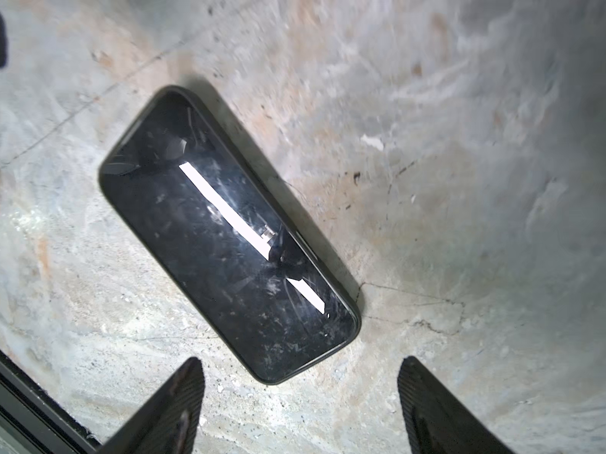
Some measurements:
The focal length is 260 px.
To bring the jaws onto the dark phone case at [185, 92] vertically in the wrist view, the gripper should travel 3 inches up.
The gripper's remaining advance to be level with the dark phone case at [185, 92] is 3 inches.
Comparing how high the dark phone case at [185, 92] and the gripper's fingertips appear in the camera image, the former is higher.
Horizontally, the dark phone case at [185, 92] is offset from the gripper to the left.
